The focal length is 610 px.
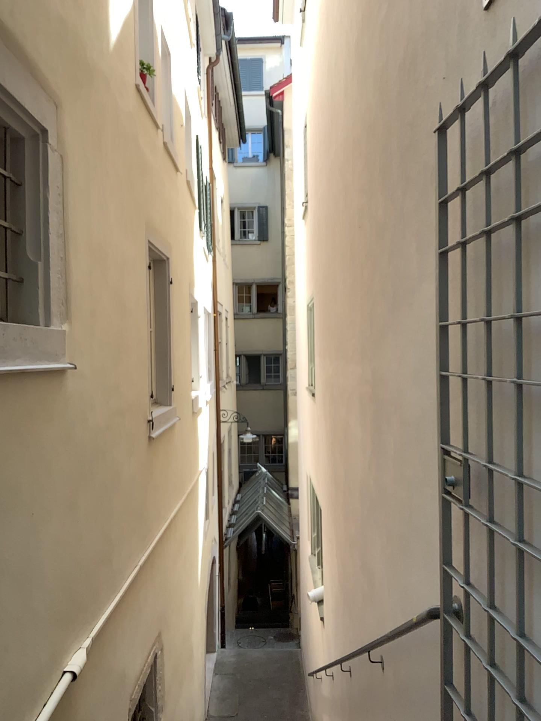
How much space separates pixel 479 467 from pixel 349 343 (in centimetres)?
251

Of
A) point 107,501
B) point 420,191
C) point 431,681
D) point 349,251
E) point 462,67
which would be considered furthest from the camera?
point 349,251

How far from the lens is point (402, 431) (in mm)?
2742

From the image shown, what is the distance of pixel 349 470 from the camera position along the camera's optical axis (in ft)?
13.4

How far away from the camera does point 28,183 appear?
284 centimetres

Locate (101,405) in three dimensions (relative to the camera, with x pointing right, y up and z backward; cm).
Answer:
(-104, -29, -371)

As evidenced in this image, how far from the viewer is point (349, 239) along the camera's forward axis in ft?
14.0

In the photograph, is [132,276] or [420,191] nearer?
[420,191]

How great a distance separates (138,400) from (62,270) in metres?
1.87

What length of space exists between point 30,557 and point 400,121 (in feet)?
8.10

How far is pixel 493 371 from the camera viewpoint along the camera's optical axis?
1610 millimetres

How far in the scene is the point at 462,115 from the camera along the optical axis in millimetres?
1687

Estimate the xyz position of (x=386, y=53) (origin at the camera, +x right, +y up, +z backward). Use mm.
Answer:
(554, 1478, -2951)

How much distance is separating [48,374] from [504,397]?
78.4 inches

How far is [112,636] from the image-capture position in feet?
12.7

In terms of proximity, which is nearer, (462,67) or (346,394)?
(462,67)

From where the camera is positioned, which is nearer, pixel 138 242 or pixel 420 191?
pixel 420 191

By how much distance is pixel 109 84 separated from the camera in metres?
3.93

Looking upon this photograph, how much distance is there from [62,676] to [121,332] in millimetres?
2129

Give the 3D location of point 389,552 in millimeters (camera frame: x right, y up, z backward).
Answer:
(605, -1000, -3143)

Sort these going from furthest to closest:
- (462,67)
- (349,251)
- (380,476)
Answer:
1. (349,251)
2. (380,476)
3. (462,67)

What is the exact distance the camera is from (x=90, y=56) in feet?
11.6

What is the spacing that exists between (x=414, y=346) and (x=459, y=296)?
664mm
